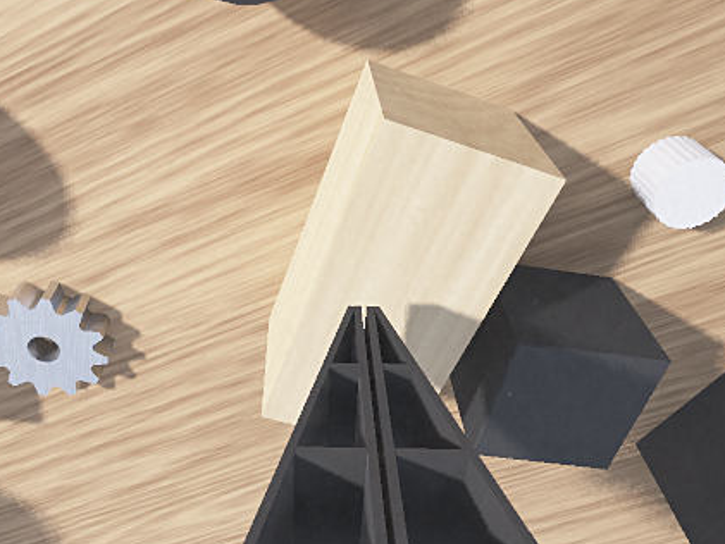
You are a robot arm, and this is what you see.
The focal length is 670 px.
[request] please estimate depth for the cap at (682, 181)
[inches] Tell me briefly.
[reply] 6.7 in, roughly.
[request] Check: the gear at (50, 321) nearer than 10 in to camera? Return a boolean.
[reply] True
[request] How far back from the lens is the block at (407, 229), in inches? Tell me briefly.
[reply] Its depth is about 5.6 in.
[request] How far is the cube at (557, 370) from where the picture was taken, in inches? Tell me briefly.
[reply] Approximately 6.6 in.
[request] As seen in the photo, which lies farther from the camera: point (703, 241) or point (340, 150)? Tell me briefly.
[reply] Point (703, 241).
